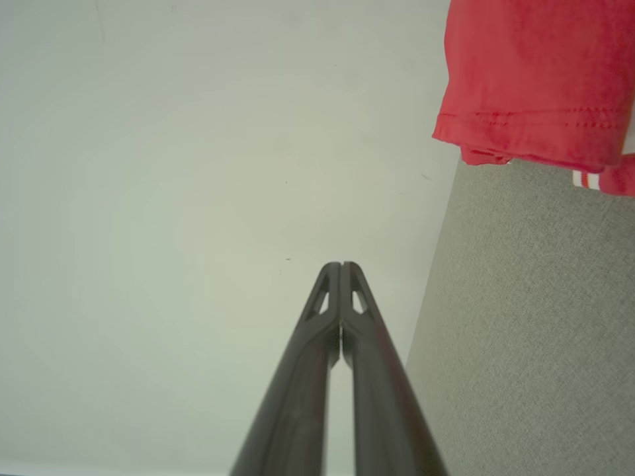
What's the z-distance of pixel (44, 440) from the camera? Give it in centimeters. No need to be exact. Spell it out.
Seventy-nine centimetres.
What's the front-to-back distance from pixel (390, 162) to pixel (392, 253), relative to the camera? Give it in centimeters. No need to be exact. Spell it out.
Eight centimetres.
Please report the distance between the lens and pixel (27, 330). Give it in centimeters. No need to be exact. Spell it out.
Sixty-five centimetres.
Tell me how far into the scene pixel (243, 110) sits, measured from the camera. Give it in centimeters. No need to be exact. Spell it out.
Forty-nine centimetres.
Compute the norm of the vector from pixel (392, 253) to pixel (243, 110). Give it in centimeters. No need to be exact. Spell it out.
Thirty-four centimetres.
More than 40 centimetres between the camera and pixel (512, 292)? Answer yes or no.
No.
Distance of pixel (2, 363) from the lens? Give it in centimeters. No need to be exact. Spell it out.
Sixty-eight centimetres.
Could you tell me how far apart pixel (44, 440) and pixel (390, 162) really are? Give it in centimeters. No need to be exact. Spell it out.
Ninety-nine centimetres.
